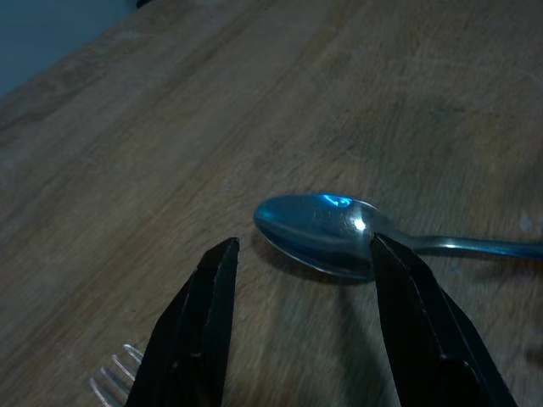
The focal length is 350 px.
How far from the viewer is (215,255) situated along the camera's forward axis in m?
0.10

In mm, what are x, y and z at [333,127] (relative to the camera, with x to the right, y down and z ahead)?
(36, -46, 212)

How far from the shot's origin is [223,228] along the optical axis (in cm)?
17.9

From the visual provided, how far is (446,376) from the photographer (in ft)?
0.22

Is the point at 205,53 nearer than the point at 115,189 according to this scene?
No

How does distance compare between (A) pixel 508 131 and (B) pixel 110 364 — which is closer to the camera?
(B) pixel 110 364

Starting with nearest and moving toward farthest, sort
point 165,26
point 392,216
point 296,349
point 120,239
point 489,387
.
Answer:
point 489,387 → point 296,349 → point 392,216 → point 120,239 → point 165,26

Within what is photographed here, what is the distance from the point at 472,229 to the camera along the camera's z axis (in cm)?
15.4

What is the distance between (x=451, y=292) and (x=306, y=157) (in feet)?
0.34

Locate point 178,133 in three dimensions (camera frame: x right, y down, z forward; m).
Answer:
(-0.064, -0.047, 0.235)

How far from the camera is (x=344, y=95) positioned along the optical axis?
0.753 feet

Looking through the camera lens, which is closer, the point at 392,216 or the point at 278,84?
the point at 392,216

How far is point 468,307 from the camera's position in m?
0.13

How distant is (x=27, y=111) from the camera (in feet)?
0.95

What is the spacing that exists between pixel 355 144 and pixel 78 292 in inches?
6.53

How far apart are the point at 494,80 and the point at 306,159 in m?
0.13

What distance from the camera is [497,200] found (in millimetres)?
160

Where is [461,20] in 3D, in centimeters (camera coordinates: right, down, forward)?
(14.3, -13.8, 26.1)

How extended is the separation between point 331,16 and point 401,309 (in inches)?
11.31

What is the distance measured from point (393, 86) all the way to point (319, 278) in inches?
5.71

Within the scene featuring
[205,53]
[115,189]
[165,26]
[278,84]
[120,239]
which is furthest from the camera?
[165,26]

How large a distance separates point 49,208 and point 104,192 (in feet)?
0.12

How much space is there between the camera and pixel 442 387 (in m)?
0.07
